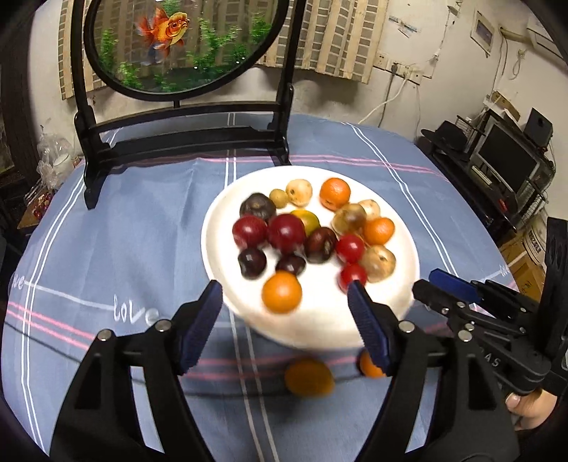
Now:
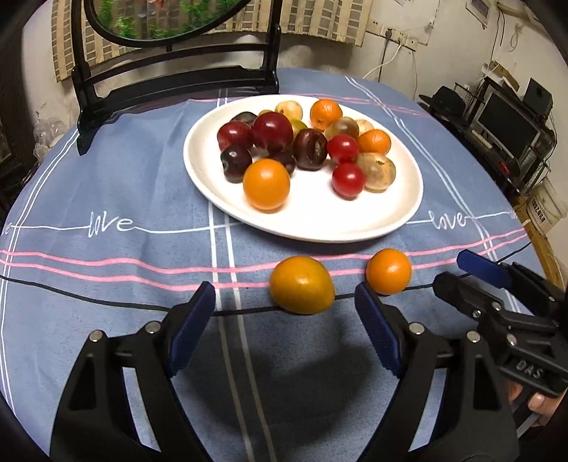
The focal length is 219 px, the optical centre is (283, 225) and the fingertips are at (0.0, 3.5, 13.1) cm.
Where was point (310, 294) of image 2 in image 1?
[316, 387]
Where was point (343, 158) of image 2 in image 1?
[349, 259]
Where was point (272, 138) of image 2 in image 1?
[287, 245]
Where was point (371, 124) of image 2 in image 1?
[377, 204]
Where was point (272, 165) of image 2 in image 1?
[287, 280]
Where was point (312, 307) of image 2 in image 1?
[317, 393]
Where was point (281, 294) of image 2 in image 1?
[295, 388]
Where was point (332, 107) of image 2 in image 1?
[342, 189]
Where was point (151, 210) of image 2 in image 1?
[173, 304]
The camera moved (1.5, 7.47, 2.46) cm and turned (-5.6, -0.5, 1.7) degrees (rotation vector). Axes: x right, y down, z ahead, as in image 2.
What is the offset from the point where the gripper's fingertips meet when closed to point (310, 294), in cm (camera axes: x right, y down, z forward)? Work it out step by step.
In image 1: (316, 387)
Lens distortion: too large to triangulate
Estimated depth ≈ 12.0 cm
Right of the camera = (x − centre x) × depth ÷ focal length = (310 − 283) × 12.0 ÷ 219 = 1.5 cm
Down from the camera = (y − centre y) × depth ÷ focal length = (294 − 225) × 12.0 ÷ 219 = 3.8 cm
Offset = (right, down, depth) − fingertips = (1.5, 3.8, 12.0) − (0.0, 3.5, 13.1) = (1.5, 0.3, -1.1) cm
Between the fingers? yes
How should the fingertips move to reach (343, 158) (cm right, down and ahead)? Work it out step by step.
In image 1: (349, 259)
Lens distortion: too large to triangulate
Estimated depth ≈ 19.5 cm
Right of the camera ≈ 5.6 cm
Down from the camera ≈ -6.3 cm
Offset = (right, down, depth) − fingertips = (5.6, -6.3, 19.5) − (0.0, 3.5, 13.1) = (5.6, -9.8, 6.4) cm
Between the fingers? no
